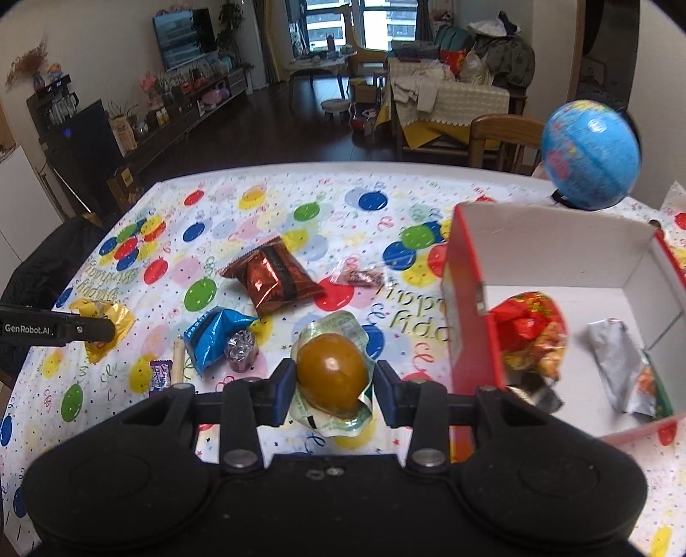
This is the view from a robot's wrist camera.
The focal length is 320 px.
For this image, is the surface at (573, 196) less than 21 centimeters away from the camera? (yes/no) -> No.
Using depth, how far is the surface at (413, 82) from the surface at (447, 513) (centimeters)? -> Somewhere around 195.5 centimeters.
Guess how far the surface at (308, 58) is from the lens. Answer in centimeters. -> Around 284.9 centimeters.
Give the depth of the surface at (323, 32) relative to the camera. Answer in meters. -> That's 3.517 meters.
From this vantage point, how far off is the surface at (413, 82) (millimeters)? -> Its depth is about 1502 millimeters.
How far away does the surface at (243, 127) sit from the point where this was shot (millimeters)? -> The surface at (243, 127) sits about 2773 millimeters away.
